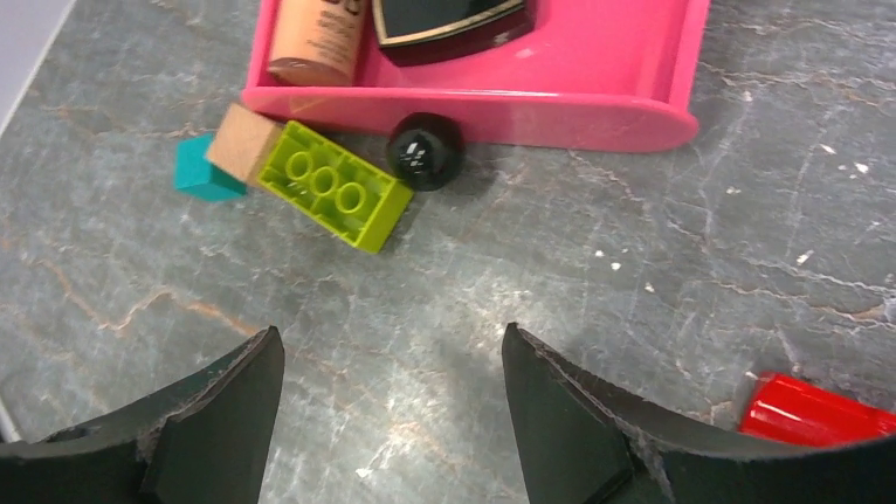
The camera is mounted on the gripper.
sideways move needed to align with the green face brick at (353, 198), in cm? Probably 1.7 cm left.
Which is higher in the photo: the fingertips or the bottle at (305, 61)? The bottle at (305, 61) is higher in the photo.
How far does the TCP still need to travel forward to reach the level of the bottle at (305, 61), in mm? Approximately 120 mm.
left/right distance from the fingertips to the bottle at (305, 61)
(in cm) For the bottle at (305, 61): 3.6 cm left.
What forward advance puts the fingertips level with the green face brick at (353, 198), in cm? Something like 8.3 cm.
